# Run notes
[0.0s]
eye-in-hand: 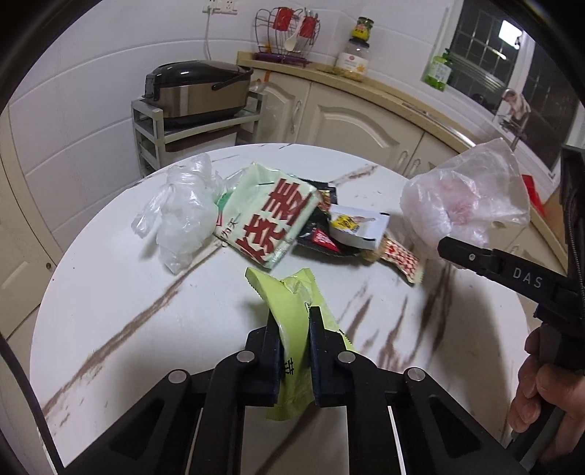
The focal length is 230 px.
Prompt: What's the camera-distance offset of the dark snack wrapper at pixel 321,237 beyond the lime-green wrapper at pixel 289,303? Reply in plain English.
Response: Approximately 115 millimetres.

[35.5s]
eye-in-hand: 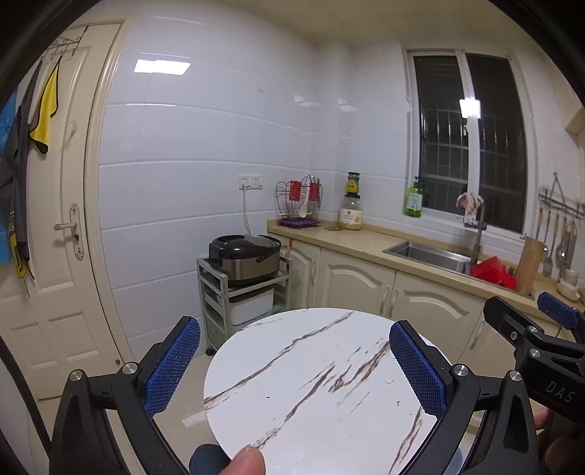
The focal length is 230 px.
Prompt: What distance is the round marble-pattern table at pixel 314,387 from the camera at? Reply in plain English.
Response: Roughly 384 millimetres.

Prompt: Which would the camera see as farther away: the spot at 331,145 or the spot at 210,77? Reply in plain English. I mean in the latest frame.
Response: The spot at 331,145, it's more distant.

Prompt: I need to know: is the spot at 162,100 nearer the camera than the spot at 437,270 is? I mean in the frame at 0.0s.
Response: No.

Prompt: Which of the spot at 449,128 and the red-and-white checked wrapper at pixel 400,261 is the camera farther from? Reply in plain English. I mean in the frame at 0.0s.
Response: My answer is the spot at 449,128.

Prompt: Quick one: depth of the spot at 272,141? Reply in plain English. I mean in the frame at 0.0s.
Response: It's about 953 millimetres away.

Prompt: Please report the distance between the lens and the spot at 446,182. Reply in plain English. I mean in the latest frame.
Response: It's 1303 millimetres away.

